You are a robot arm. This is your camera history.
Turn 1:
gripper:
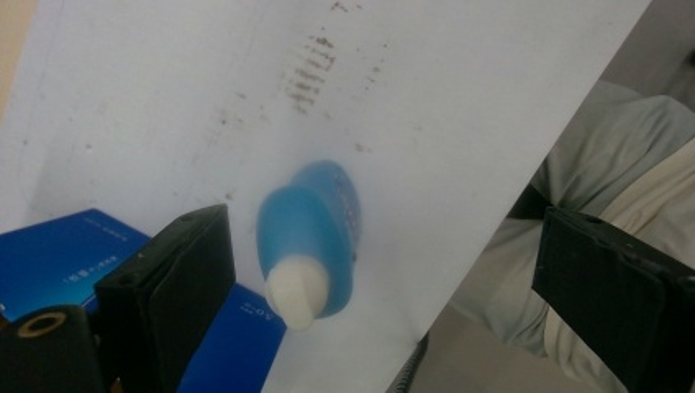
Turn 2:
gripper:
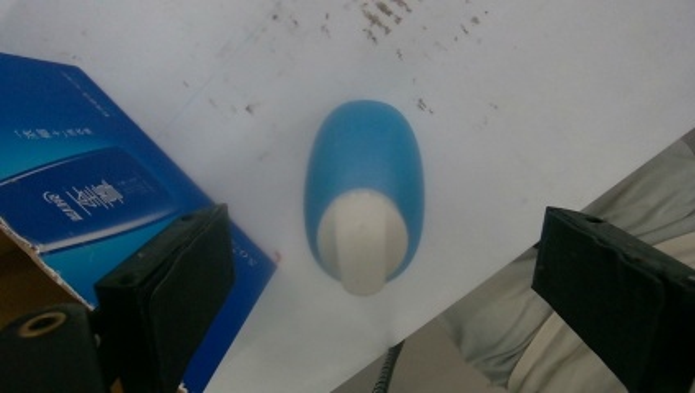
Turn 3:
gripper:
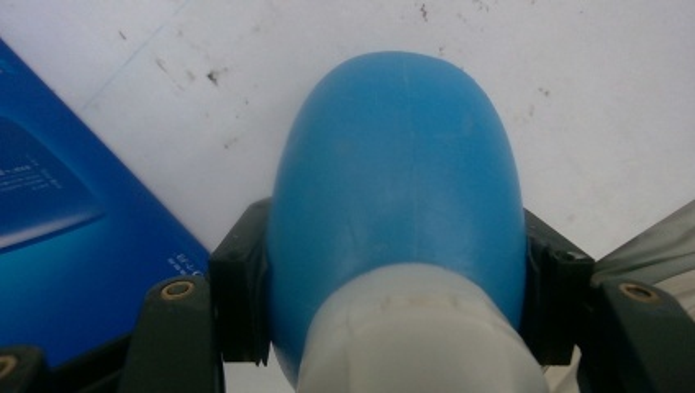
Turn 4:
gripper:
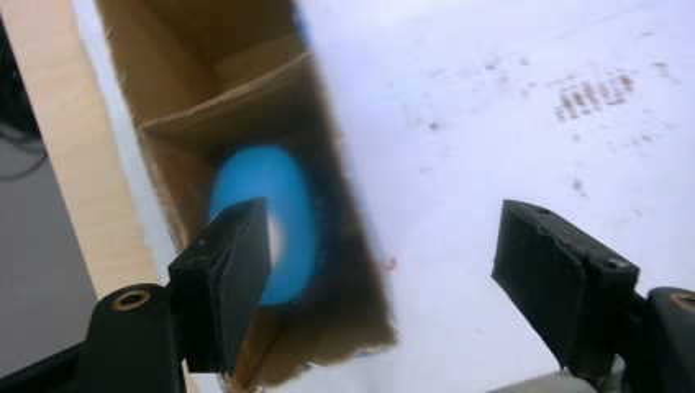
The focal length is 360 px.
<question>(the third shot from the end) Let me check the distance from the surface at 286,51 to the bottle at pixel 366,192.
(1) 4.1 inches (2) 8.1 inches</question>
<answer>(2)</answer>
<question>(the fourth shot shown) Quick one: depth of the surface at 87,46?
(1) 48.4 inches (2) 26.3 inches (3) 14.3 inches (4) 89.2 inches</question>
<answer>(3)</answer>
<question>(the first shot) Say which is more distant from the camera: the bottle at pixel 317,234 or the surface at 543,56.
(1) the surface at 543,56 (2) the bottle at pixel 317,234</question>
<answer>(1)</answer>
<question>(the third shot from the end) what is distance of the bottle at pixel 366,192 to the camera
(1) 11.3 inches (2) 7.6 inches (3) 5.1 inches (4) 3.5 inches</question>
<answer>(3)</answer>
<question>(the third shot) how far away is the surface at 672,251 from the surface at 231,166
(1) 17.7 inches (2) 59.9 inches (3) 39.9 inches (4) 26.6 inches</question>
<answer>(1)</answer>
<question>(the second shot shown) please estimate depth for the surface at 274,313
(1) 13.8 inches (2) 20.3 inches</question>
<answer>(1)</answer>
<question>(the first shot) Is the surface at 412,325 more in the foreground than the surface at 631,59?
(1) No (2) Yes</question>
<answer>(2)</answer>
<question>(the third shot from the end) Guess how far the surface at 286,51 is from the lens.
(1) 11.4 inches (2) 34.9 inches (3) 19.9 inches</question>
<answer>(1)</answer>
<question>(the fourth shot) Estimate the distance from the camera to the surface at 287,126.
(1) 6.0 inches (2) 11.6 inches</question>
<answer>(2)</answer>
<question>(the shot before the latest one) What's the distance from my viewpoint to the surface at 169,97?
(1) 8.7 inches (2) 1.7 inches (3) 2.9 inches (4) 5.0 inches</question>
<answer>(1)</answer>
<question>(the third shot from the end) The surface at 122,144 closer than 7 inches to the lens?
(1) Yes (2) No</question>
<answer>(2)</answer>
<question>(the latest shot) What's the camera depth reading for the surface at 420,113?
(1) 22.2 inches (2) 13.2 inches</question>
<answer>(2)</answer>
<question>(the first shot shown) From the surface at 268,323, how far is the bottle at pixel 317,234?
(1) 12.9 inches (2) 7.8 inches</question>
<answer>(2)</answer>
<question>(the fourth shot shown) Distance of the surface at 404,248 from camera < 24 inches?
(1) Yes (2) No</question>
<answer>(1)</answer>
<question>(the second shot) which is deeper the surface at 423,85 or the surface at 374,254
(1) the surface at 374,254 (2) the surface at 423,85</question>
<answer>(2)</answer>
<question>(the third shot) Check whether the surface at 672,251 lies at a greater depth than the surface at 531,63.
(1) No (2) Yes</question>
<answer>(2)</answer>
